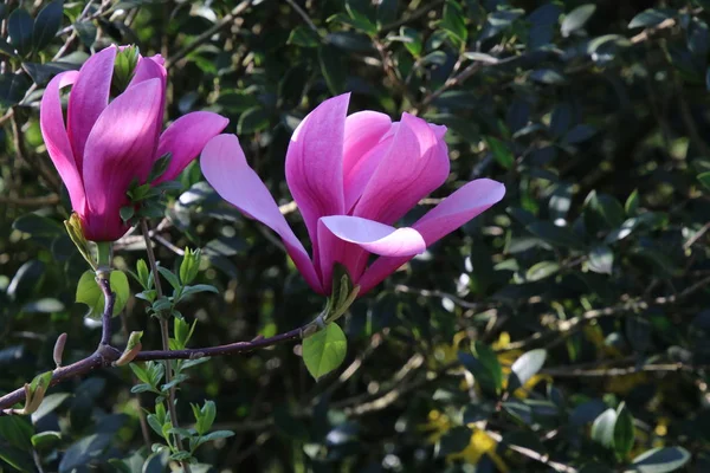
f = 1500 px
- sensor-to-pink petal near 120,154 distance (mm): 705
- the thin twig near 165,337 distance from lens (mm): 755
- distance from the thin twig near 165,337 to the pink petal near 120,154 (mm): 104
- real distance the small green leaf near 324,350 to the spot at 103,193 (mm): 134
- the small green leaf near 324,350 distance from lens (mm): 746
